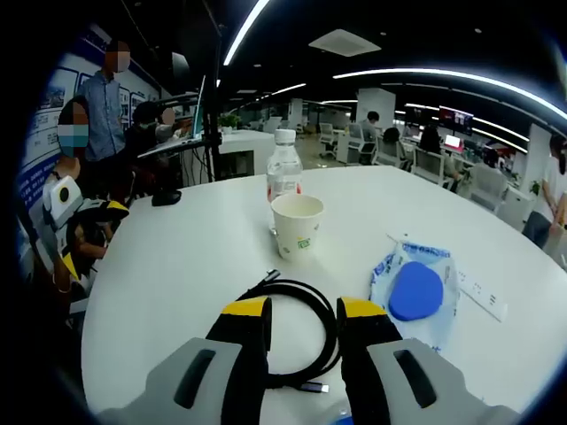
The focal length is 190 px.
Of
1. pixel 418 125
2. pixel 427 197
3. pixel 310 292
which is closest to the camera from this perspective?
pixel 310 292

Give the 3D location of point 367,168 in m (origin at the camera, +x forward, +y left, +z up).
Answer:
(0.837, -0.303, 0.221)

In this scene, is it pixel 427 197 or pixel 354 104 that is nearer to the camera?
pixel 427 197

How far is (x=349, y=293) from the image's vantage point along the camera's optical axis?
8.97 inches

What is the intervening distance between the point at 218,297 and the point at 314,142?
5207 millimetres

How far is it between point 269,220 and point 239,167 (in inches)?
76.05

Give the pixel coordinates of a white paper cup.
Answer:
(297, 225)

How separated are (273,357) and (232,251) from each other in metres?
0.184

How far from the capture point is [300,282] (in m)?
0.216

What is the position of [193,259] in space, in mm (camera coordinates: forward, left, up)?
(261, 177, -72)

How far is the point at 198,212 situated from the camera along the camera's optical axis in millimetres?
392

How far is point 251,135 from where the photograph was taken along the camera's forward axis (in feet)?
7.295

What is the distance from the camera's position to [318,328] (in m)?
0.182

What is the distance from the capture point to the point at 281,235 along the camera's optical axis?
25.9cm

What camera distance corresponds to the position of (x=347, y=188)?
0.570 metres

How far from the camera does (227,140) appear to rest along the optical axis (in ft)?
5.736

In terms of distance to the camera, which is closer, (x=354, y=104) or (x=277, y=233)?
(x=277, y=233)

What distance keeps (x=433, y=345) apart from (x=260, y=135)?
229.3cm
